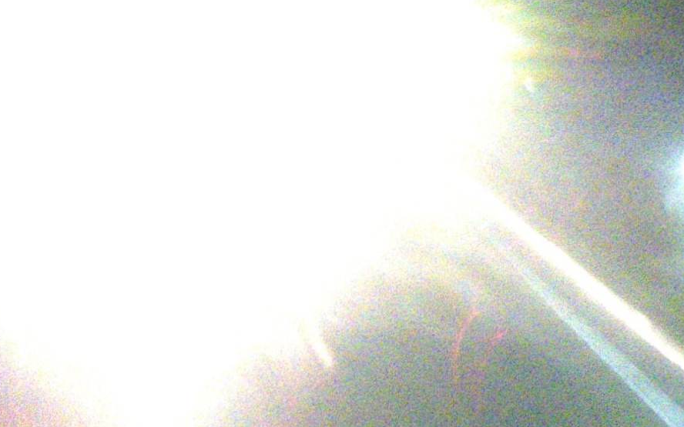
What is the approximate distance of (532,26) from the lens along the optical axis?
66214 mm

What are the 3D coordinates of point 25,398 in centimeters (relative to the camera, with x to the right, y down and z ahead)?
(-149, 86, 1248)

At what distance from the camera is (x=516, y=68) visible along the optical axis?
217 feet

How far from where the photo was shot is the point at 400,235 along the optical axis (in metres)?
66.5

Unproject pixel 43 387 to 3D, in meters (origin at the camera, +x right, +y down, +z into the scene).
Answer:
(-1.44, 0.83, 12.78)

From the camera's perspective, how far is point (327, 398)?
1238 cm

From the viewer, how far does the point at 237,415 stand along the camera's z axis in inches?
461

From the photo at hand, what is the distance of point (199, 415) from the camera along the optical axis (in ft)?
38.5

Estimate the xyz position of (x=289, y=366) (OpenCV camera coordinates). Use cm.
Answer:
(-27, 78, 1364)

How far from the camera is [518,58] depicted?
6626cm

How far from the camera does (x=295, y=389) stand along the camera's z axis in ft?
41.5

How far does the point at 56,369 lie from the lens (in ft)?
44.5
